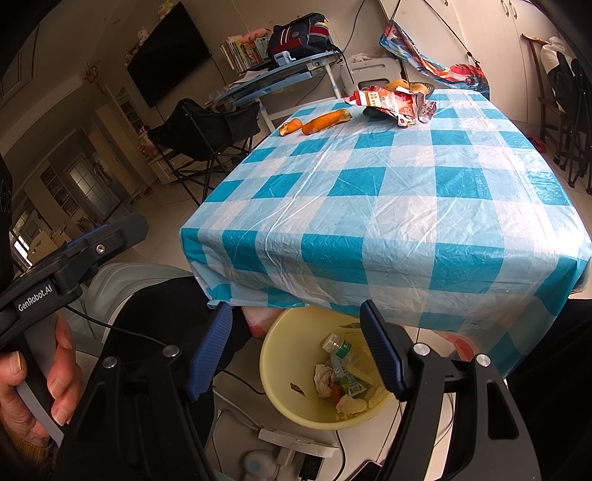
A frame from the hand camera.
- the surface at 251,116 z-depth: 109.6 centimetres.
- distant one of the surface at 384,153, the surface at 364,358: The surface at 364,358.
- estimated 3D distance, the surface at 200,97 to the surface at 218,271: 222.0 centimetres.
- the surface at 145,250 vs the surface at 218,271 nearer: The surface at 218,271.
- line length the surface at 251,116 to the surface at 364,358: 124.1 centimetres.
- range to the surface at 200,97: 172.3 centimetres.
